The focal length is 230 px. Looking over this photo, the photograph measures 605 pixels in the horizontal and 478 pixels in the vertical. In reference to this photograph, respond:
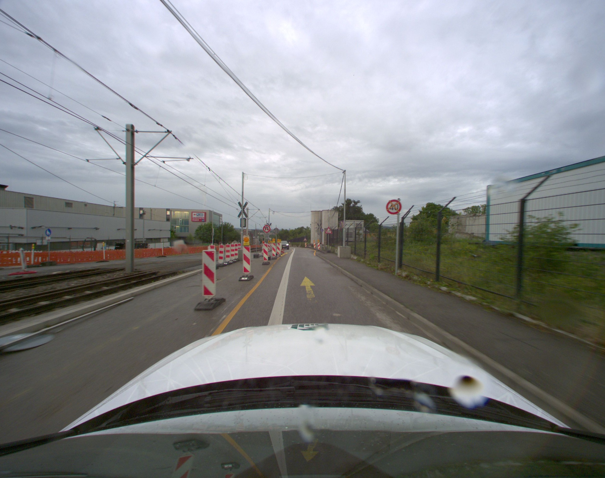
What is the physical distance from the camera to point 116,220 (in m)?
45.0

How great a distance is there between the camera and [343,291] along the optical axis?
6.61 m

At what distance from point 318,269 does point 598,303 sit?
29.2ft

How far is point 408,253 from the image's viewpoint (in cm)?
1218

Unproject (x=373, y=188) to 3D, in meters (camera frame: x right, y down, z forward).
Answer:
(2.64, -1.91, 8.98)

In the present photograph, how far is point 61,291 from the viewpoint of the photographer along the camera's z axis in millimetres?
6968

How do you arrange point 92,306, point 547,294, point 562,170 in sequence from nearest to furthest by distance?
1. point 547,294
2. point 92,306
3. point 562,170

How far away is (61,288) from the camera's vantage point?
7356 millimetres

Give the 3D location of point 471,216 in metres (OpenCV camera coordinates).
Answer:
(19.79, -2.58, 27.27)

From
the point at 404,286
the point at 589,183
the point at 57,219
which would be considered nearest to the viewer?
the point at 404,286

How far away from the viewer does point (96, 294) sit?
6.91 m

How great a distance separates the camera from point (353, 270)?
10332 mm

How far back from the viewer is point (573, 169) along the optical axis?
764cm

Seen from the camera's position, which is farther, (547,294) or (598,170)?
(598,170)

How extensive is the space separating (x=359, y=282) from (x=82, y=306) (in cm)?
697

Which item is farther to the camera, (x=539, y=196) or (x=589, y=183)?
(x=539, y=196)

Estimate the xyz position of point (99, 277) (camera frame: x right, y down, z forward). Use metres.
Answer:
(-9.13, 1.72, 9.98)

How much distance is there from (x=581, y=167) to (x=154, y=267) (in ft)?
61.1

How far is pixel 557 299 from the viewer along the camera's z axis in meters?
4.36

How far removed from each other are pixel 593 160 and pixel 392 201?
6.00 meters

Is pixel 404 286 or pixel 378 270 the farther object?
pixel 378 270

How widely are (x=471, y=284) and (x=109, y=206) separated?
7948 centimetres

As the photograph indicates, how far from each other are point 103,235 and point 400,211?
173 ft
